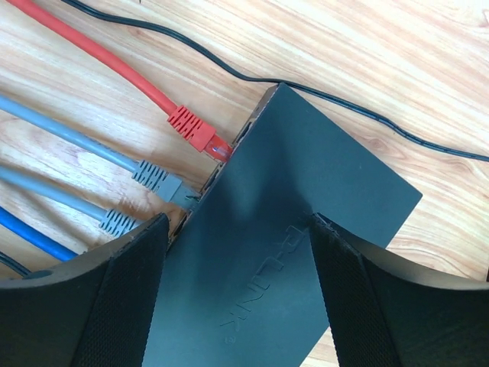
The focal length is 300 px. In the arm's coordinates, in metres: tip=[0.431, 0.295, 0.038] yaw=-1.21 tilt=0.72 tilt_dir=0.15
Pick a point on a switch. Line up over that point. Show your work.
Switch: pixel (306, 199)
Where the gripper would land: (238, 222)
Offset right in the image ~ 0.032 m
Offset up in the image ~ 0.012 m
Image right, in the arm's axes = (cos(yaw), sin(yaw)) = (cos(-1.21), sin(-1.21)) = (0.353, -0.936)
Image up, in the arm's axes = (-sin(yaw), cos(yaw)) = (0.936, 0.353)
Move = offset right * image right + offset up * image up = 0.032 * (0.353, -0.936) + 0.012 * (0.936, 0.353) = (0.023, -0.026) m
Target = tip + move = (0.431, 0.295) + (0.023, -0.026) = (0.454, 0.269) m
Length of the move = sqrt(0.023**2 + (-0.026)**2) = 0.035 m
Lined up before moving (within 0.02 m)? 0.035 >= 0.02, so no
